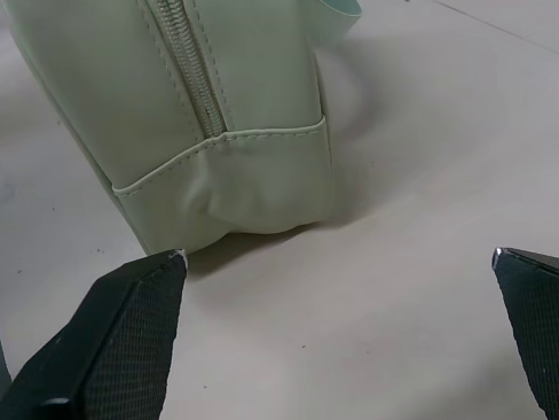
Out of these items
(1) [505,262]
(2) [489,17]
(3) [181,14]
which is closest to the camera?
(1) [505,262]

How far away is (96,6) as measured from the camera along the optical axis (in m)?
0.149

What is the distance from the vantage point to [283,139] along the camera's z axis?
0.186m

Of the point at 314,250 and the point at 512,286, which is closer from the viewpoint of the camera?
the point at 512,286

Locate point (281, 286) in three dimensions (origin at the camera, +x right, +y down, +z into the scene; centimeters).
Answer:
(0.1, 3.7, 21.7)

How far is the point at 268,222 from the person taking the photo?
0.697ft

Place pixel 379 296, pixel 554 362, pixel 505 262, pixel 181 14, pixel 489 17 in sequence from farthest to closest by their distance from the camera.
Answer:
1. pixel 489 17
2. pixel 379 296
3. pixel 181 14
4. pixel 505 262
5. pixel 554 362

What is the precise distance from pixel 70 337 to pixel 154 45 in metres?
0.121

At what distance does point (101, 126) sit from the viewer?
0.165m

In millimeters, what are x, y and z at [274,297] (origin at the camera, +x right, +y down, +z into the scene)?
(-2, 42, 213)

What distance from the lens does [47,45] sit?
0.150 metres

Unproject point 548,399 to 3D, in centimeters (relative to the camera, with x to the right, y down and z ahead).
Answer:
(4.8, 3.4, 7.8)

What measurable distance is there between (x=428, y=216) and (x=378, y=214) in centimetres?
2.5

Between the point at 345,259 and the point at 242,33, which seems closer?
the point at 242,33

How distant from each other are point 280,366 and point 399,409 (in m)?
0.053

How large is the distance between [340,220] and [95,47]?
0.136 meters

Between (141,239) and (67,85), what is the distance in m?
0.069

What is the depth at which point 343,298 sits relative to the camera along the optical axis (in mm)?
205

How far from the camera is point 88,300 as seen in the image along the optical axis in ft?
0.240

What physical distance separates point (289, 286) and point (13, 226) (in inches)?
7.26

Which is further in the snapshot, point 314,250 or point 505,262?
point 314,250

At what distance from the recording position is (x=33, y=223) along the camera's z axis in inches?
11.09

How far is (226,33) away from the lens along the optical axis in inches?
6.36
